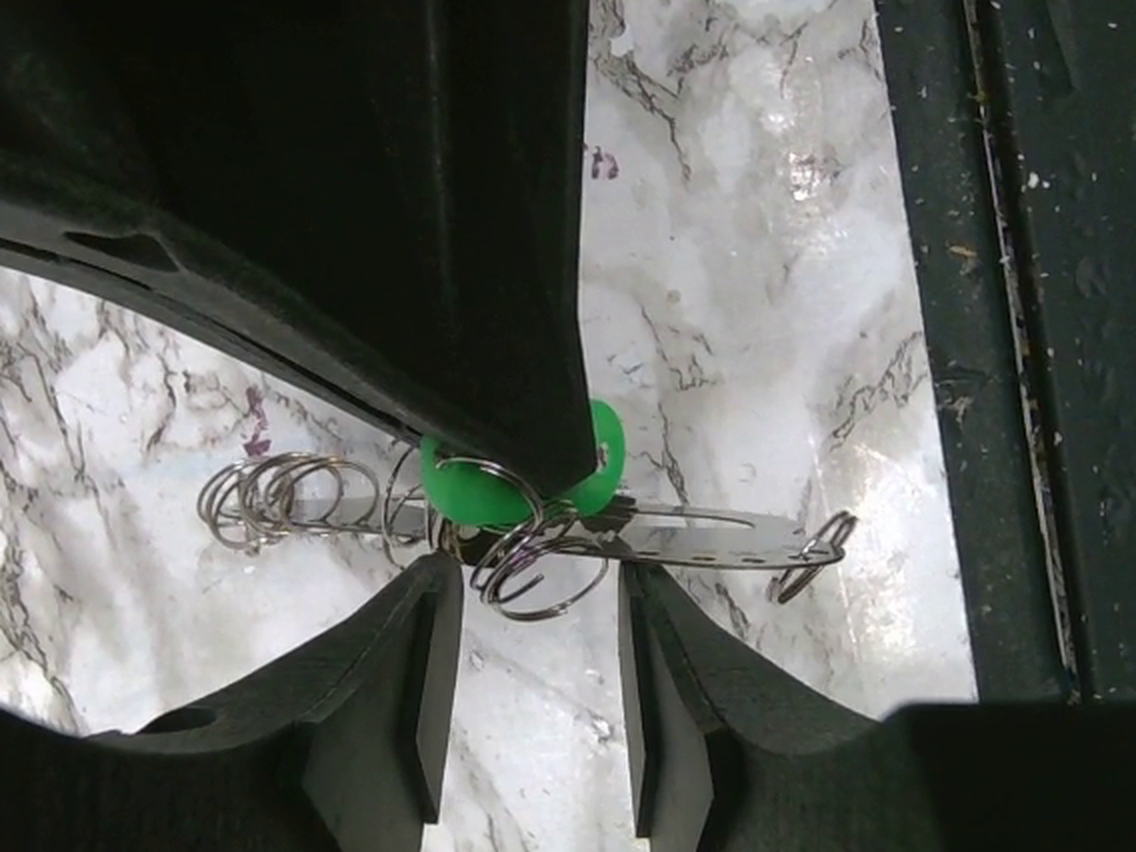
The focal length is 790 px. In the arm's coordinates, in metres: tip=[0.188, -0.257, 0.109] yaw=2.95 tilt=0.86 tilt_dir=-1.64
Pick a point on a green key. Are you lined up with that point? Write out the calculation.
Green key: pixel (461, 489)
Where the gripper would land if it went straight down: (594, 530)
Error right in the picture ≈ -0.007 m
Error up in the picture ≈ 0.017 m
Picture right, in the arm's axes = (cos(yaw), sin(yaw)) = (cos(2.95), sin(2.95)) = (-0.982, 0.190)
Picture up, in the arm's axes = (-sin(yaw), cos(yaw)) = (-0.190, -0.982)
Move = error right × picture right + error up × picture up = -0.007 × (-0.982, 0.190) + 0.017 × (-0.190, -0.982) = (0.004, -0.018) m
Target = tip + move = (0.188, -0.257) + (0.004, -0.018) = (0.192, -0.275) m
Length of the move = √(0.004² + (-0.018)²) = 0.018 m
Lined up (within 0.02 m)? 0.018 < 0.02, so yes
